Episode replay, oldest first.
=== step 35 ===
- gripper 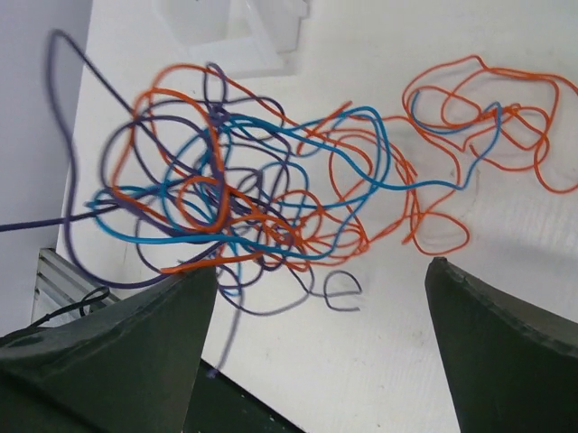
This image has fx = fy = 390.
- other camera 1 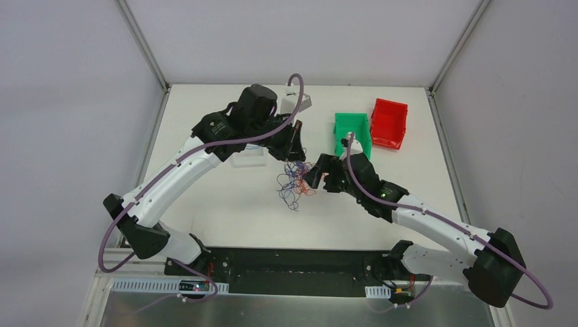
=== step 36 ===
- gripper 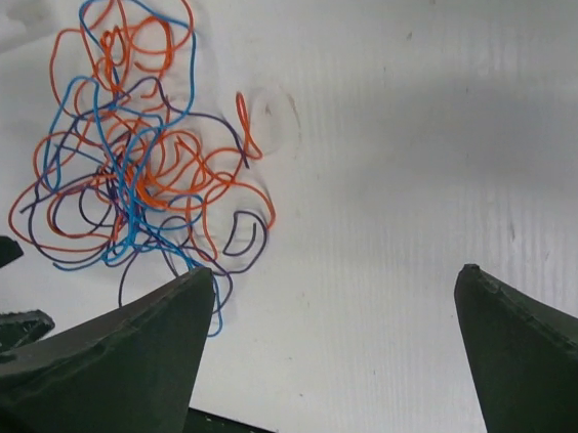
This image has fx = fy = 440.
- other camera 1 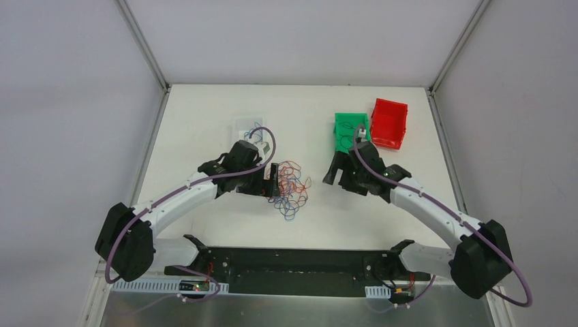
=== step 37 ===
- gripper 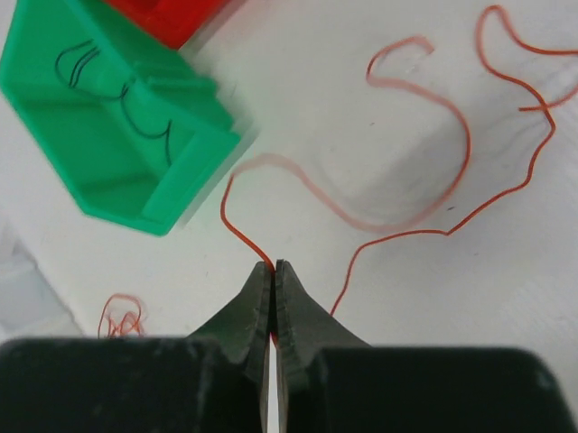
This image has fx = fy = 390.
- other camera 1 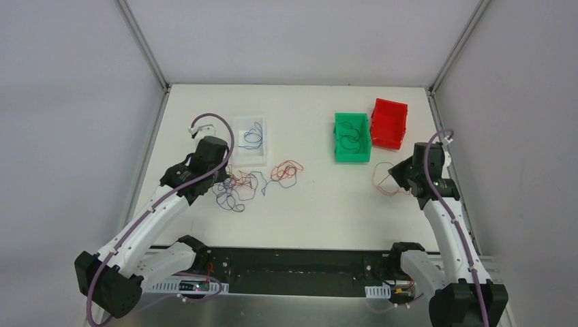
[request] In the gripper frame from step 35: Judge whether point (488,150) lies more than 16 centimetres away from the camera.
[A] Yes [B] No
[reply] A
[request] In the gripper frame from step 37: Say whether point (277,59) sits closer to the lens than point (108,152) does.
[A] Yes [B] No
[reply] A
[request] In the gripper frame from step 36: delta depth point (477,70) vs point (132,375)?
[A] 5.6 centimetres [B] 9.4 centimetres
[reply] B
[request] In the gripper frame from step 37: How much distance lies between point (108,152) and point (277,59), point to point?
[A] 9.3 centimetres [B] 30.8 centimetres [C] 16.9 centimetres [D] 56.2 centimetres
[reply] C
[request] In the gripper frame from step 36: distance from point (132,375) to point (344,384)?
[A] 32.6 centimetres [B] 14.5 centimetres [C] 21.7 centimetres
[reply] C
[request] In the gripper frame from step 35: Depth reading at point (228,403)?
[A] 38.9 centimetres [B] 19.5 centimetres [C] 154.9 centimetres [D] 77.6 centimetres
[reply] A
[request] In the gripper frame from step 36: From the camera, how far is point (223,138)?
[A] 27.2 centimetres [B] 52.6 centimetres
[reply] A
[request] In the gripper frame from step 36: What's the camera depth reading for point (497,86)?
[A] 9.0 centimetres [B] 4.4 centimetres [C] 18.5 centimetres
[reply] C
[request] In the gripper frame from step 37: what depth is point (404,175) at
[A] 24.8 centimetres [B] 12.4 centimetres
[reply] A
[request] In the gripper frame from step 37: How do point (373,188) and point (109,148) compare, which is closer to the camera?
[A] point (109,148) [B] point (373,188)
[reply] B
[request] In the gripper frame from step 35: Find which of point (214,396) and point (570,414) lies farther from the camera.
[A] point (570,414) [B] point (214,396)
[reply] B
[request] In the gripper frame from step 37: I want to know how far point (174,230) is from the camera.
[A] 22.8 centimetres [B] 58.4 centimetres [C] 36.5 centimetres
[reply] C
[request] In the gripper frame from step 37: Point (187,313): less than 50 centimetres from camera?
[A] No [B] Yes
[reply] B
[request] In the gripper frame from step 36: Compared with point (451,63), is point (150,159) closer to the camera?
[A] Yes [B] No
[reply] B
